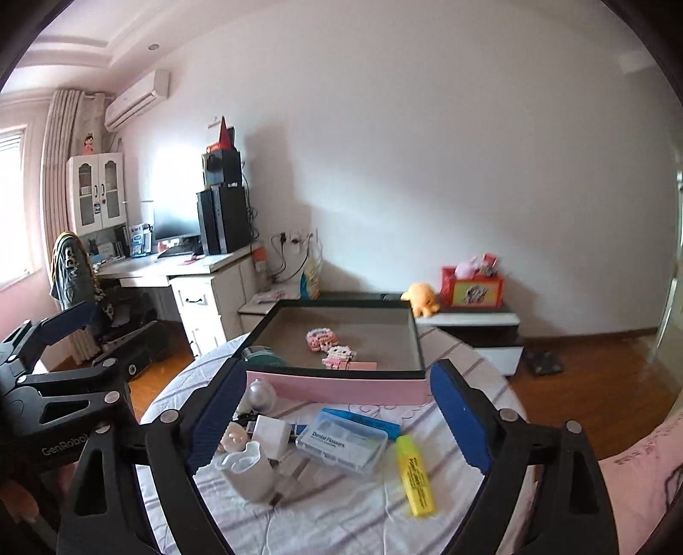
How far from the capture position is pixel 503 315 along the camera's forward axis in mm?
1147

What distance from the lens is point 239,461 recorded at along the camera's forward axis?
215mm

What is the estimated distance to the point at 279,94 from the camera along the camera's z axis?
124.9cm

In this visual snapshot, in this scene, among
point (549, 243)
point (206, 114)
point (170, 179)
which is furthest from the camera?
point (170, 179)

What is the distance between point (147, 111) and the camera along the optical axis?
1391 millimetres

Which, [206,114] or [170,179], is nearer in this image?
[206,114]

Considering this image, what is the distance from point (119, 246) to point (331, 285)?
202.9cm

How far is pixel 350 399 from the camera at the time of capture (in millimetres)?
335

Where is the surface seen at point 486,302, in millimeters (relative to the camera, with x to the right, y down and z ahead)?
(795, 55, 1238)

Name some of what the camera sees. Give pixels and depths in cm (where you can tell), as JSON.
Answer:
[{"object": "white charger", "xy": [271, 433], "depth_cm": 25.9}, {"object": "clear floss case", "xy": [342, 444]}, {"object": "white cup", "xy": [250, 472], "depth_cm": 19.8}, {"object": "silver ball", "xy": [261, 394], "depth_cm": 32.1}, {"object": "yellow highlighter", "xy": [416, 480], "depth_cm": 20.3}, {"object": "teal lidded jar", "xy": [261, 354], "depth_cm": 37.2}]

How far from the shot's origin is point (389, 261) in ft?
4.873

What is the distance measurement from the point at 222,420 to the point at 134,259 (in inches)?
87.93

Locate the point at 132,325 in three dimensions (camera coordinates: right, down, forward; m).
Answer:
(-1.398, 0.225, 1.388)

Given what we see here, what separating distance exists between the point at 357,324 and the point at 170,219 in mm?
1627

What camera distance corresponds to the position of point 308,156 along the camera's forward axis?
1365 millimetres

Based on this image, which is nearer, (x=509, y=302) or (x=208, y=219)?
(x=208, y=219)

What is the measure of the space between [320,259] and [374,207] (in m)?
0.441

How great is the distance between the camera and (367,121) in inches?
48.73
